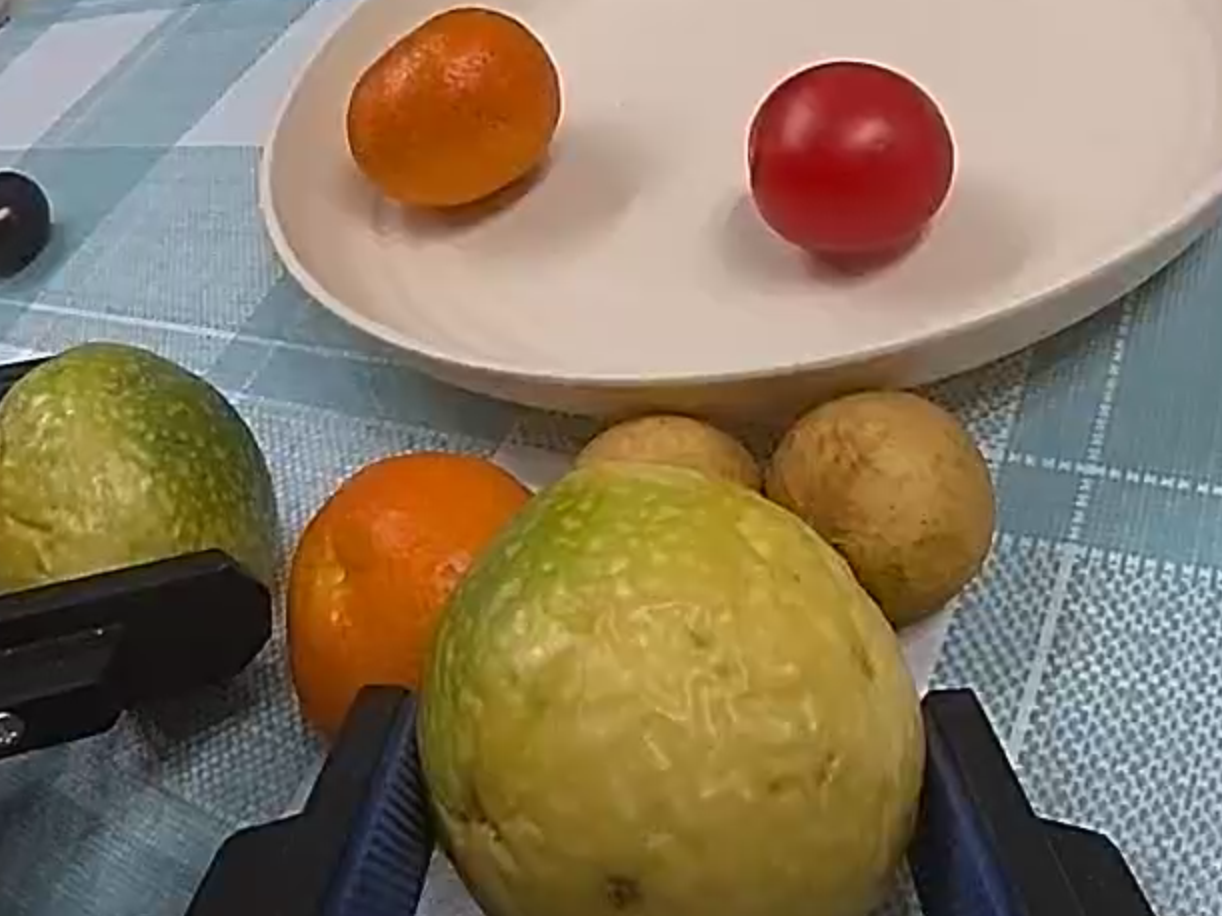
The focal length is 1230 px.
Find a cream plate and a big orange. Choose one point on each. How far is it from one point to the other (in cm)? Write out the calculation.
Cream plate: pixel (1103, 3), depth ≈ 23.5 cm
Big orange: pixel (391, 545), depth ≈ 14.4 cm
Offset across the image ≈ 16.1 cm
Depth offset = 23.5 - 14.4 = 9.1 cm
Total distance = √(offset across the image² + depth offset²) = √(16.1² + 9.1²) = 18.5 cm
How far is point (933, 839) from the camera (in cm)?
10.5
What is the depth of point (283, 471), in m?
0.22
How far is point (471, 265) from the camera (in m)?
0.23
